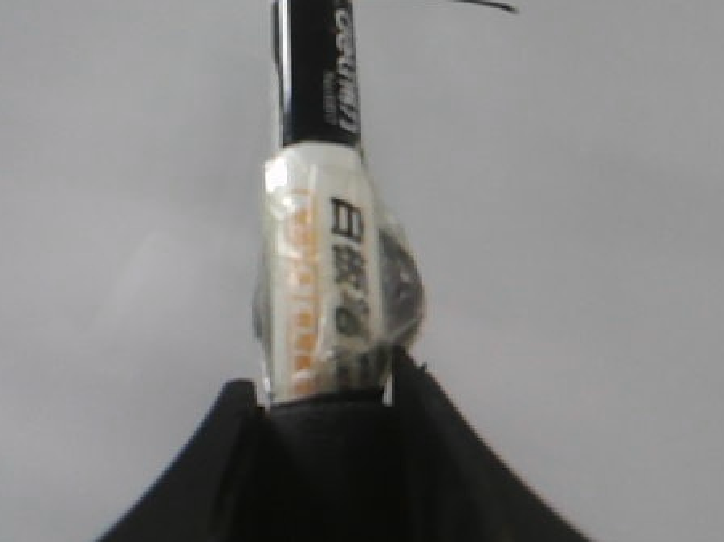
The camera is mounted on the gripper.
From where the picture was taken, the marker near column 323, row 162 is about 12 cm away.
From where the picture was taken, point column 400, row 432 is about 10 cm away.
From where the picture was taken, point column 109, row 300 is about 27 cm away.
